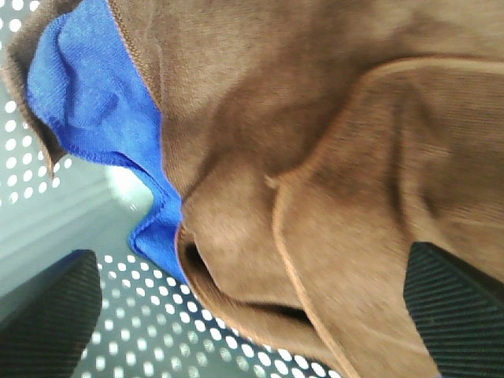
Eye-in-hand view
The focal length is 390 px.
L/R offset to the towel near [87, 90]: Left 8.7 centimeters.
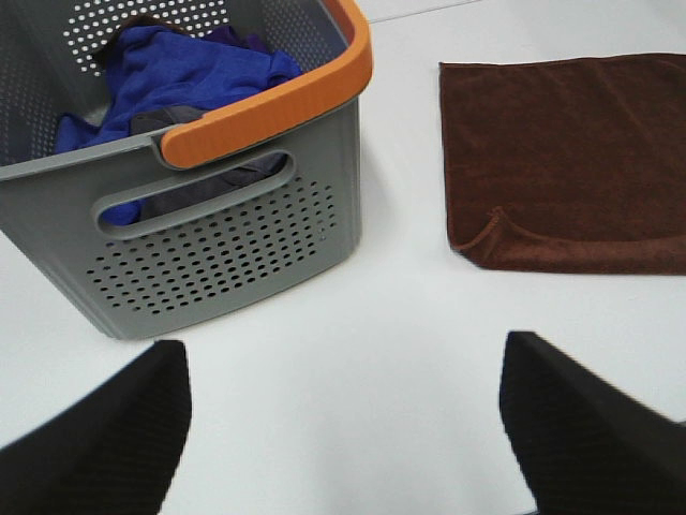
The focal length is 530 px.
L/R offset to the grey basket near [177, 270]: Left 10.8 centimeters.
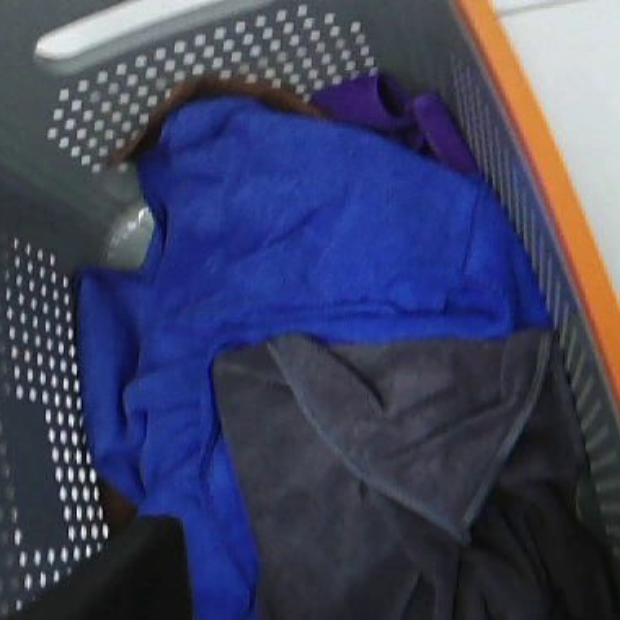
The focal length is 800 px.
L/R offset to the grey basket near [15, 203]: Left 20.7 centimeters.
